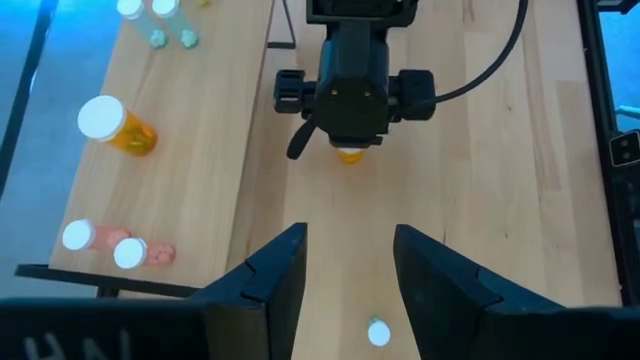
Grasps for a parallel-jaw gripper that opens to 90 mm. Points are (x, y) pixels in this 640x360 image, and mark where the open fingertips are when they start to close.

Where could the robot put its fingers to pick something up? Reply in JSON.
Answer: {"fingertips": [[100, 154], [138, 102]]}

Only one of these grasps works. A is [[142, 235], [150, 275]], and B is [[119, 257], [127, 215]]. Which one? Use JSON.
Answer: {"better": "A", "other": "slips"}

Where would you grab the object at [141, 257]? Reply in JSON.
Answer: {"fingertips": [[144, 278], [152, 229]]}

